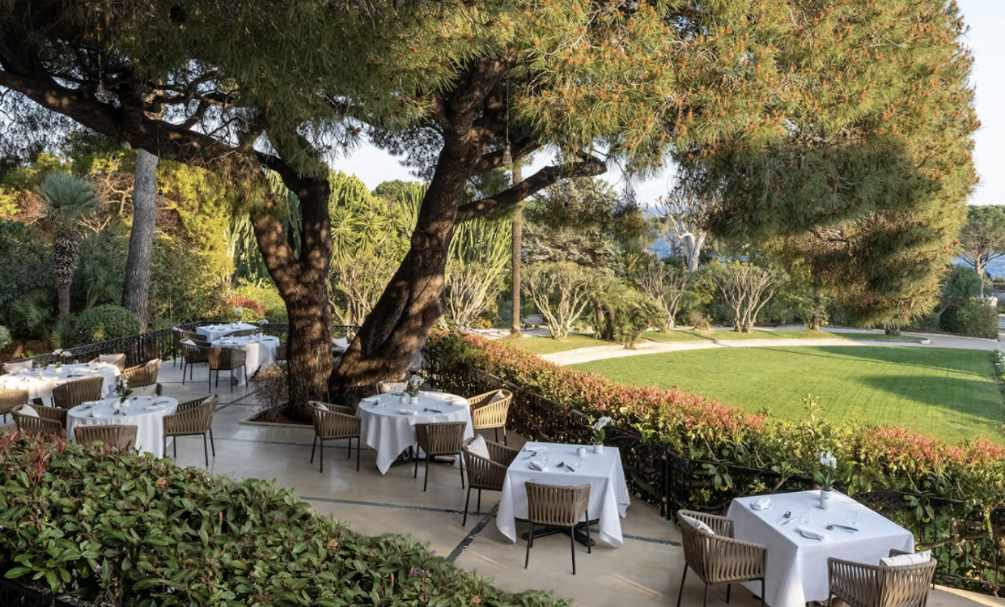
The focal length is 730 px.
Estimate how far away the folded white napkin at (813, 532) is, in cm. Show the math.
Opposite edges: (795, 528), (826, 539)
Actual span ≈ 22.7 cm
Span in pixels = sqrt((826 - 795)^2 + (539 - 528)^2) = 33 px
Depth = focal length * actual span / span in pixels = 730 * 22.7 / 33 = 502.2 cm
